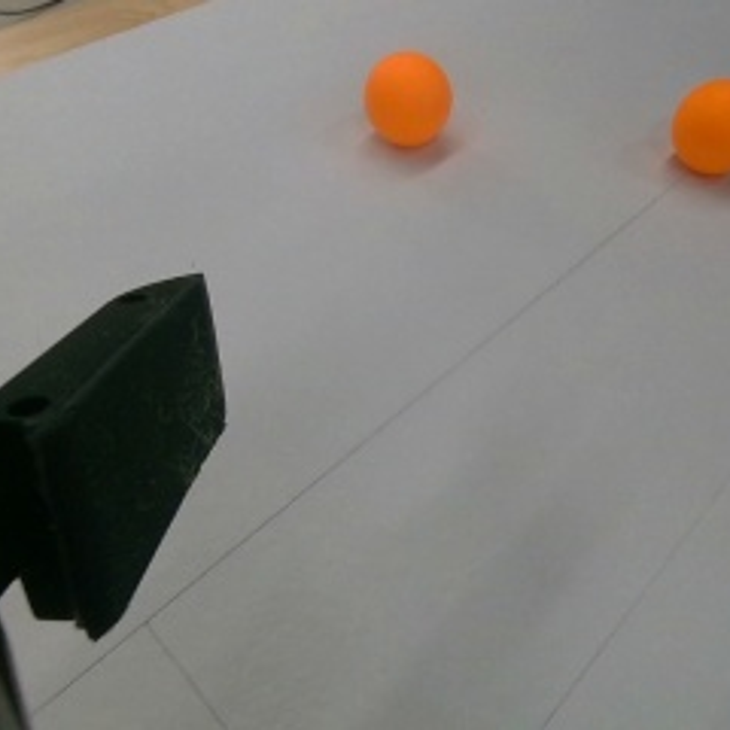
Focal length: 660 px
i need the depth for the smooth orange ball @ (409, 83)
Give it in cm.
28.5 cm
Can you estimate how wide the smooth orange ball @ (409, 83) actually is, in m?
0.038 m
